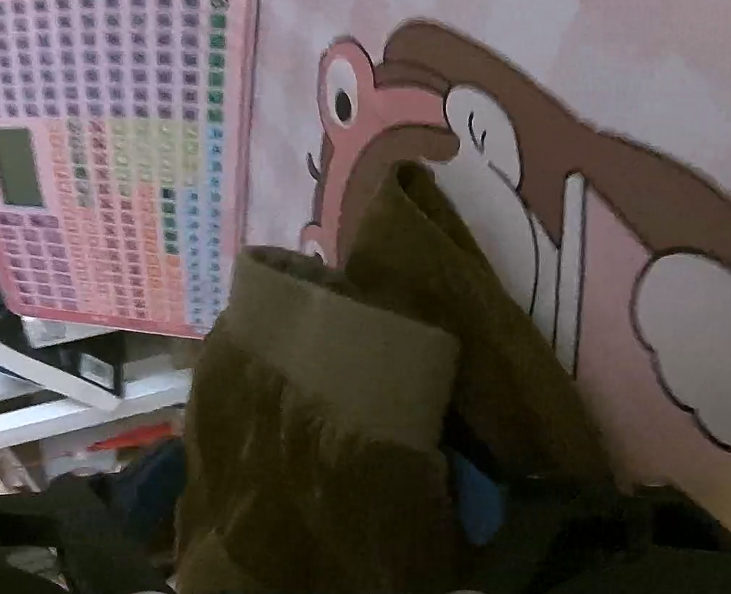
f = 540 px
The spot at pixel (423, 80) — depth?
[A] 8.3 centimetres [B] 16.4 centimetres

B

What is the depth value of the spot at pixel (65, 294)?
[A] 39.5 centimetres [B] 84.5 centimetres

A

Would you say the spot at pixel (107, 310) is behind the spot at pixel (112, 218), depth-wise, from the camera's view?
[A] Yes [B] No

A

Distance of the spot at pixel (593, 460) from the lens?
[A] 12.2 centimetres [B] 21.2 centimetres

A

